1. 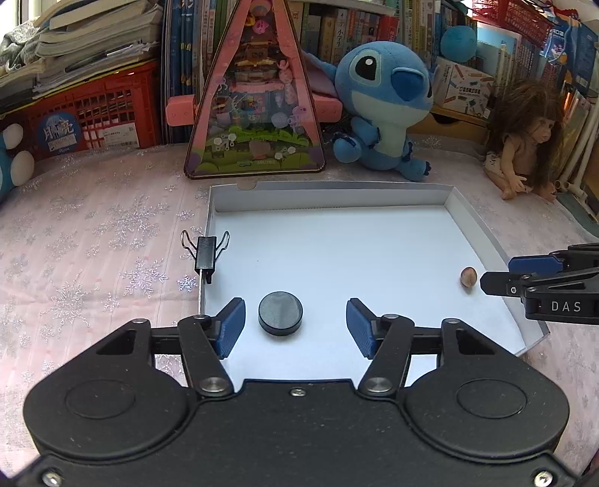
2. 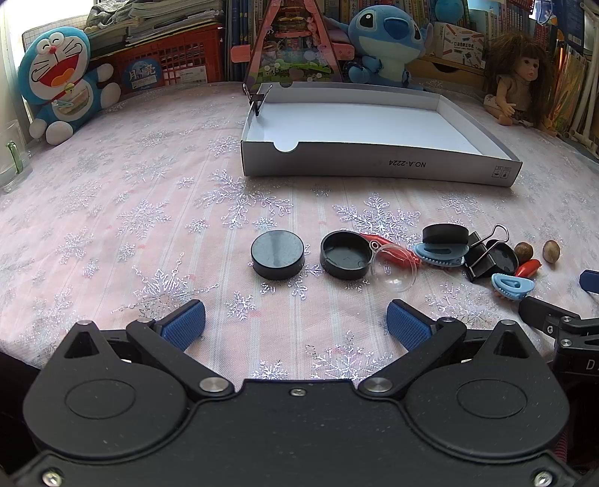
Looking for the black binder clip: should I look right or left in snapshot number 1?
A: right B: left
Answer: B: left
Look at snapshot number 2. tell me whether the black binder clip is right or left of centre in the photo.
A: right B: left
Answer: A: right
